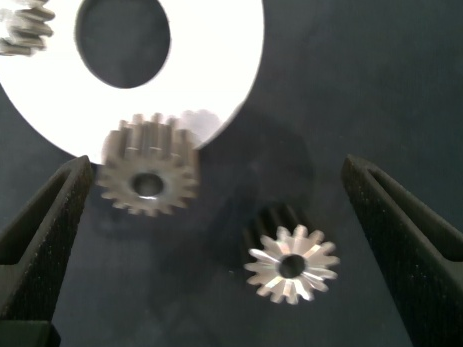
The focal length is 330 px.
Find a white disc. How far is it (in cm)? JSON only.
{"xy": [74, 108], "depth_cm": 17.0}
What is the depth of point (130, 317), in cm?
22.4
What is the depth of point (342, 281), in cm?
21.0
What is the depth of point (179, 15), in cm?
15.3
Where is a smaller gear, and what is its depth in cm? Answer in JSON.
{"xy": [149, 173], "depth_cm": 14.2}
